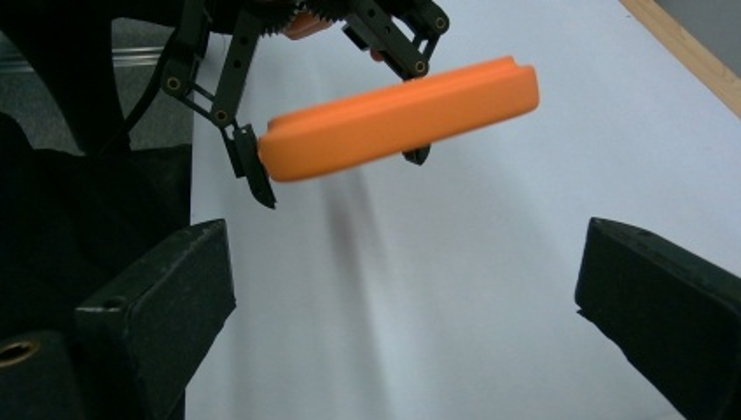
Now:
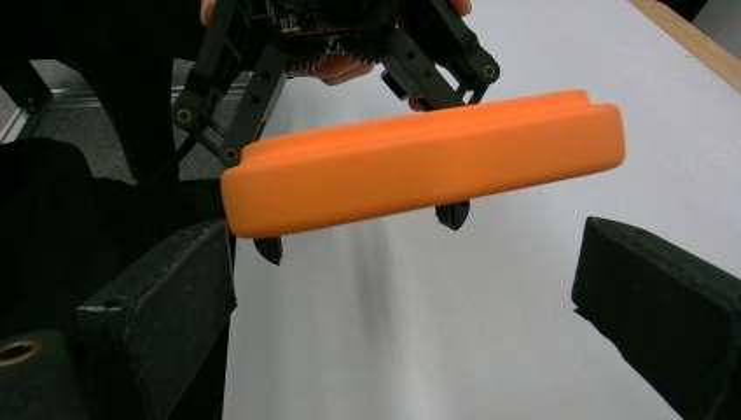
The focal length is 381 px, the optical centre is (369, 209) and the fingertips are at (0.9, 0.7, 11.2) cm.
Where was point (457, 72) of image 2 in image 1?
[412, 24]
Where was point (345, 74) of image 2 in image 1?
[308, 29]
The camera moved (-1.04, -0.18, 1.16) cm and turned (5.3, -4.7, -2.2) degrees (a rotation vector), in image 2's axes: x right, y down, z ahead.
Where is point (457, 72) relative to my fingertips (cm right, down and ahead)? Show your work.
In image 1: (412, 24)
Lens distortion: small
Without the rotation = (412, 24) rotated by (-5.3, 4.7, 2.2) degrees = (448, 66)
Parallax in x = 448 - 457 = -9 px, too small to triangulate
Estimated depth ≈ 16.3 cm
Right of the camera = (x - centre x) * depth / focal length = (457 - 369) * 16.3 / 381 = 3.8 cm
Down from the camera = (y - centre y) * depth / focal length = (72 - 209) * 16.3 / 381 = -5.9 cm
From the fingertips = (right, down, depth) - fingertips = (3.8, -5.9, 16.3) - (0.9, 0.7, 11.2) = (2.9, -6.6, 5.1) cm
If I closed now, would that point be between the fingertips? no
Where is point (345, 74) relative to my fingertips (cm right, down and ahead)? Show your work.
In image 1: (308, 29)
Lens distortion: small
Without the rotation = (308, 29) rotated by (-5.3, 4.7, 2.2) degrees = (347, 70)
Parallax in y = 70 - 74 = -4 px, too small to triangulate
Estimated depth ≈ 21.3 cm
Right of the camera = (x - centre x) * depth / focal length = (345 - 369) * 21.3 / 381 = -1.3 cm
Down from the camera = (y - centre y) * depth / focal length = (74 - 209) * 21.3 / 381 = -7.5 cm
From the fingertips = (right, down, depth) - fingertips = (-1.3, -7.5, 21.3) - (0.9, 0.7, 11.2) = (-2.2, -8.2, 10.1) cm
If I closed now, would that point be between the fingertips? no
